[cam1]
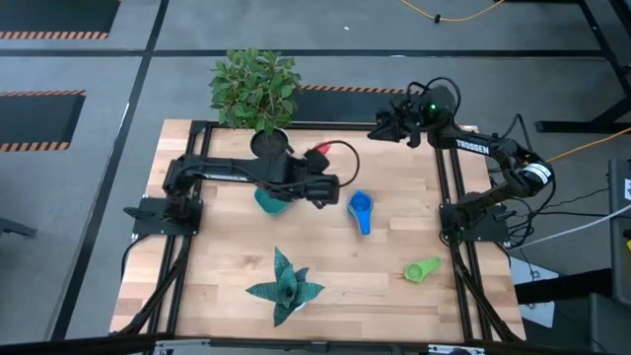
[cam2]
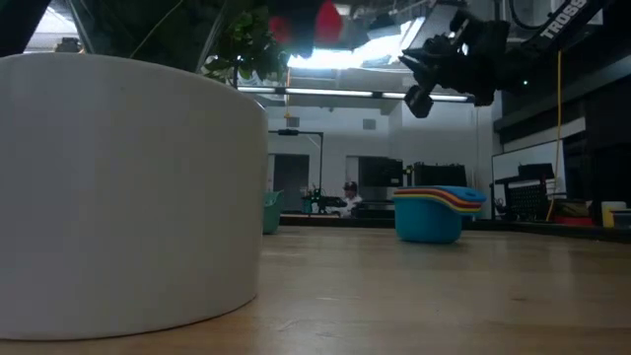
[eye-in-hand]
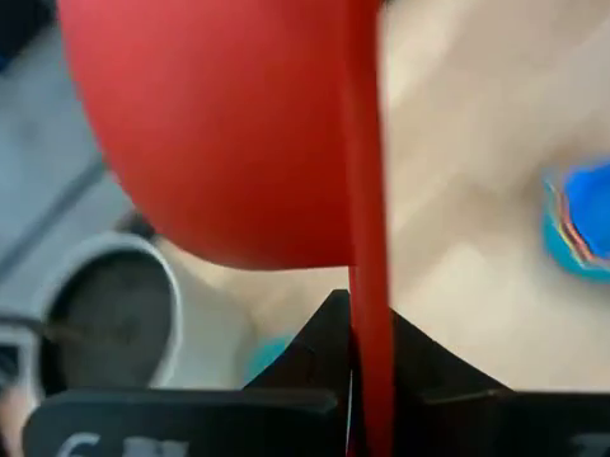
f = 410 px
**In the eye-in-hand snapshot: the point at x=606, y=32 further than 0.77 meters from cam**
No

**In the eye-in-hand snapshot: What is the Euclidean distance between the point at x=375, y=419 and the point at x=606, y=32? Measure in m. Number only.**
0.436

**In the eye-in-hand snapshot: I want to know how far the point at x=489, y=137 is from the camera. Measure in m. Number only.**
0.367

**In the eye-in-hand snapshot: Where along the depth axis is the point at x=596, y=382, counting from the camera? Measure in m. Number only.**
0.282

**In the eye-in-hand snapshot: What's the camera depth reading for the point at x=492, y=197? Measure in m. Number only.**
0.350

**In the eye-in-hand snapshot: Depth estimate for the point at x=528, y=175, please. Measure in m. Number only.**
0.345

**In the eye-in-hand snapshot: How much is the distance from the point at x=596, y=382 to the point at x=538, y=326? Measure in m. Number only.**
0.050

